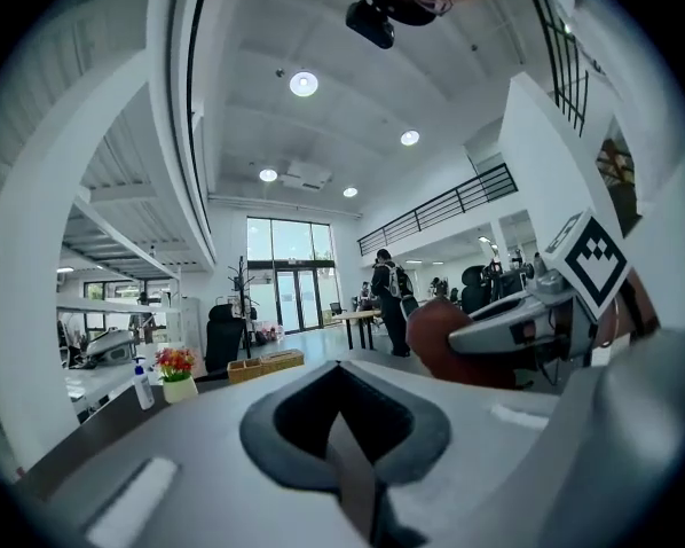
* **the spot at pixel (313, 189) camera distance:** 5.60 meters
* **the spot at pixel (281, 161) camera distance:** 4.49 meters
* **the spot at pixel (341, 164) camera distance:** 5.00 meters
* **the spot at pixel (340, 203) camera distance:** 6.88 meters
* **the spot at pixel (225, 283) camera distance:** 4.46 meters
* **the spot at pixel (347, 131) camera distance:** 3.85 meters
* **the spot at pixel (471, 182) distance from lens:** 3.60 meters
